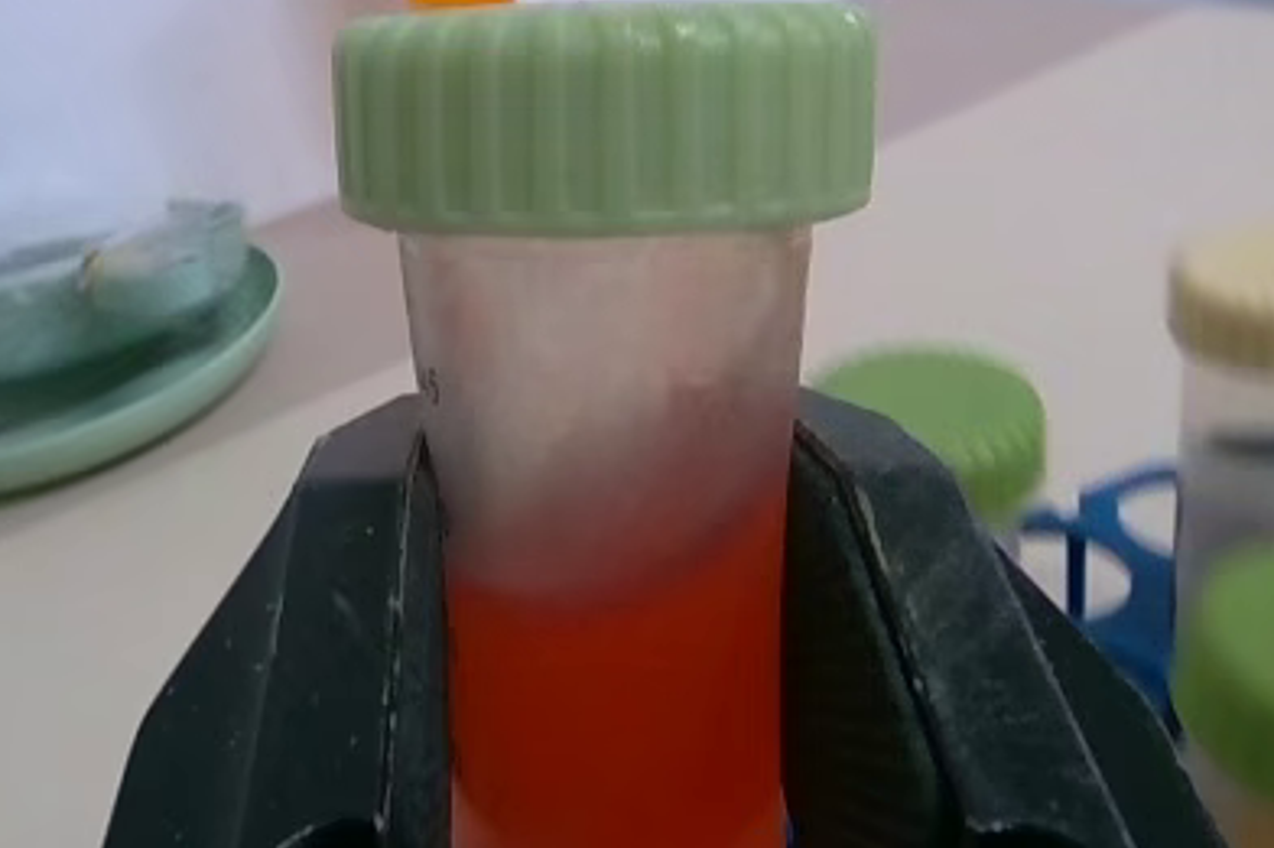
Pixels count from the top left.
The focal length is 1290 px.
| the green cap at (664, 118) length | 1.2 inches |
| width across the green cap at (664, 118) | 0.5 inches |
